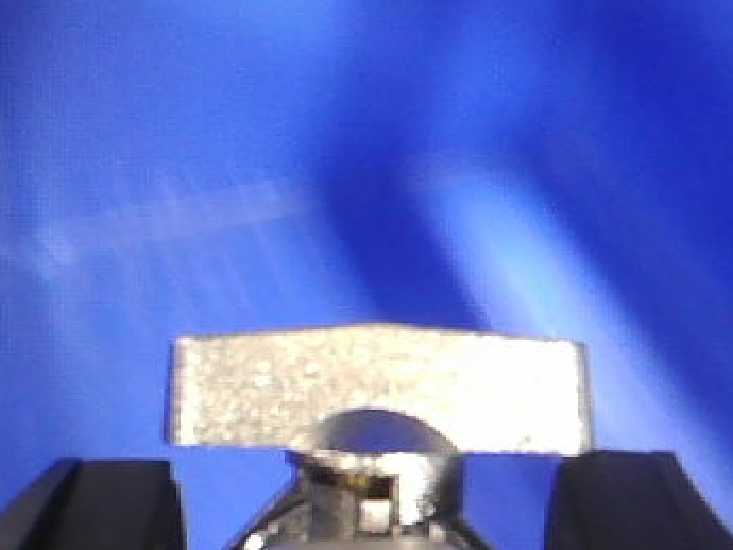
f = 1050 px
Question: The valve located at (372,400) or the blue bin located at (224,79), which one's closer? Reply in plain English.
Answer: Comparing the blue bin located at (224,79) with the valve located at (372,400), the nearer to the camera is the valve.

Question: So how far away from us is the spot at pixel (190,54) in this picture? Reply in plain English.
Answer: The depth of the spot at pixel (190,54) is 46.1 cm.

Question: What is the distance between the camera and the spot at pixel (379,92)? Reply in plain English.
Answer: The distance from the camera to the spot at pixel (379,92) is 51.6 cm.

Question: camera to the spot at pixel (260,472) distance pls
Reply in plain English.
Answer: The camera is separated from the spot at pixel (260,472) by 42.4 cm.

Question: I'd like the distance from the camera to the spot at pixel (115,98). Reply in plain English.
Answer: The camera is separated from the spot at pixel (115,98) by 45.6 cm.

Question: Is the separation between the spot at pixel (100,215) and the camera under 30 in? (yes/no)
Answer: Yes

